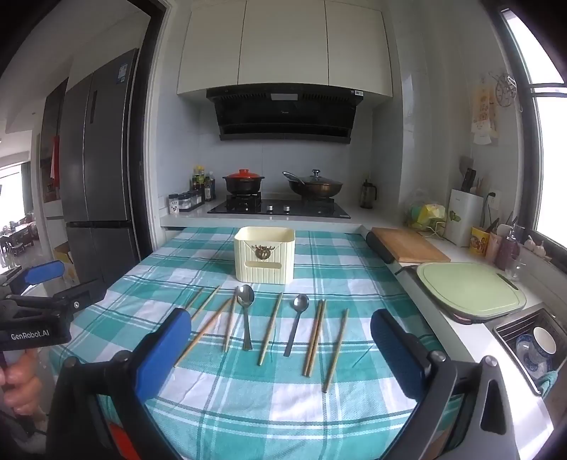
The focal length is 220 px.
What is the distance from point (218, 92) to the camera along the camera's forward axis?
974mm

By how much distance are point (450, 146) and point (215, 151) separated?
1.502 m

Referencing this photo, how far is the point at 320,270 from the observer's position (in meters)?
0.681

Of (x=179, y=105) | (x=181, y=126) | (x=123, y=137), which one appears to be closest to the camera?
(x=123, y=137)

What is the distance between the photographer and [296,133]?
4.276 ft

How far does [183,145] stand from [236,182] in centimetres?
46.5

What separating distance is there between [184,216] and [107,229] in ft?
1.836

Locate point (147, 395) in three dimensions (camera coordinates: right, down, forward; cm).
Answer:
(-5.1, 5.8, 5.7)

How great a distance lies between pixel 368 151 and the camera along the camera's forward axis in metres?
1.382

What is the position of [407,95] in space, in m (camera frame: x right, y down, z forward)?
(0.677, -0.794, 0.804)

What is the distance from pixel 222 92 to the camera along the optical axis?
97.6cm

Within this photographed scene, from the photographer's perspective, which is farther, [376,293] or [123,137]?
[123,137]

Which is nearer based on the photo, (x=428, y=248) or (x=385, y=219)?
(x=428, y=248)

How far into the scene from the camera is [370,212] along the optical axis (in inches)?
49.60

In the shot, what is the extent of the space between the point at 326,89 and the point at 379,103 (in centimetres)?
43.5

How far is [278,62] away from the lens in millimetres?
892

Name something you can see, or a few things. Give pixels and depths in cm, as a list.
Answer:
- cream ribbed holder (264,256): 56.7 cm

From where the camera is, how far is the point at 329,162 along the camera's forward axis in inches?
56.58
